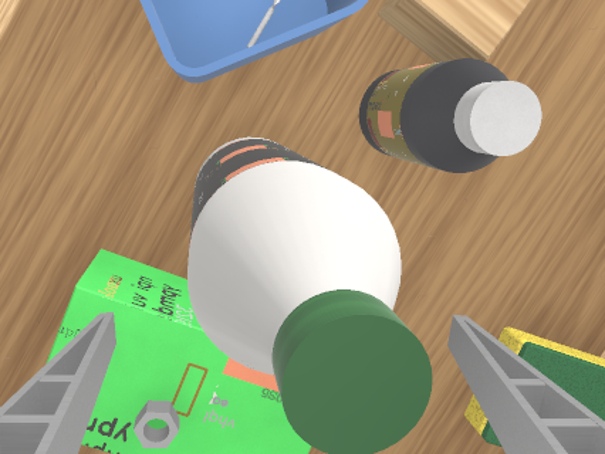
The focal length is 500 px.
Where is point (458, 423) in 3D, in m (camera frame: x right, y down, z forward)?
(0.105, 0.134, 0.370)

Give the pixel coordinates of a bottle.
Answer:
(449,115)

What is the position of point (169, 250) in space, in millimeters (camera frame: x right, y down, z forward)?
(-82, 14, 301)

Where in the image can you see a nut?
[156, 434]

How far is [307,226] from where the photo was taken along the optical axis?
0.134 m

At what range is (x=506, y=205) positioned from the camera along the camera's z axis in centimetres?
33.7

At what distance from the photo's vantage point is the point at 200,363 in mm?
254

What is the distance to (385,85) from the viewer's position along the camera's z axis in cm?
27.3

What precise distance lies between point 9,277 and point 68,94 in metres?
0.116

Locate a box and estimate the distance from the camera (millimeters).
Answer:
[185, 375], 254 millimeters

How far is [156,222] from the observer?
29.5cm

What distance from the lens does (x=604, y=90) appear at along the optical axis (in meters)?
0.331

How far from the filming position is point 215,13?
0.886ft

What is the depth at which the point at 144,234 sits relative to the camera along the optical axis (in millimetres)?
295
